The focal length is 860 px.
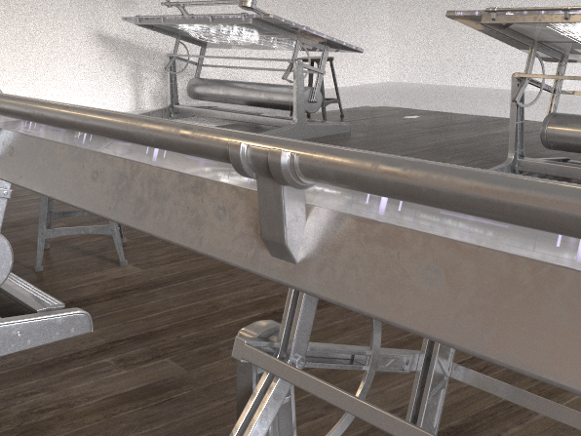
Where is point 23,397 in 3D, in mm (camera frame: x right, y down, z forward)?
(-692, 465, 2230)

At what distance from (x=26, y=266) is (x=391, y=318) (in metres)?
3.19

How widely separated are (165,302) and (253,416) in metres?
1.92

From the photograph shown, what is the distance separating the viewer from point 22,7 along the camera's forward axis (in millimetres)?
7410

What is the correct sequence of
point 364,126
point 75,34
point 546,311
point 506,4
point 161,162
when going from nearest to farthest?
point 546,311, point 161,162, point 364,126, point 75,34, point 506,4

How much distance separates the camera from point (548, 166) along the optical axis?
444 centimetres

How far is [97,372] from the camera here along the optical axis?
2378 mm

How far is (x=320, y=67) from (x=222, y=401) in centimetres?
447

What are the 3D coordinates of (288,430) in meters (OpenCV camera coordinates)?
(0.00, 0.28, 1.15)

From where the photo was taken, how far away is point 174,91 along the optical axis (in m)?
7.54

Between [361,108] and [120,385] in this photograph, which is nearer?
[120,385]

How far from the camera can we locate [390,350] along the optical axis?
1.21 metres

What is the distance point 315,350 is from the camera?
1099mm

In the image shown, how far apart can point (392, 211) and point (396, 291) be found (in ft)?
0.11

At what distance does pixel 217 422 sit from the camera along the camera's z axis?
209cm

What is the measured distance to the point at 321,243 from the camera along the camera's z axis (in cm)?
39

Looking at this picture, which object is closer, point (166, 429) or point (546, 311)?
point (546, 311)

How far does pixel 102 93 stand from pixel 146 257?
4956 mm

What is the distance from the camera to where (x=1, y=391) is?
2266mm

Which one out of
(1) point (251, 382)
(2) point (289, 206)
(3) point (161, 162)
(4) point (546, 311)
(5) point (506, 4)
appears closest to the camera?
(4) point (546, 311)

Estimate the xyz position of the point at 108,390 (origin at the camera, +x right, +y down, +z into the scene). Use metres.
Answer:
(-0.48, 0.45, 2.27)

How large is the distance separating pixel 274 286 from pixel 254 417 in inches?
80.1

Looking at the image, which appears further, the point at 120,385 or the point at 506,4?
the point at 506,4
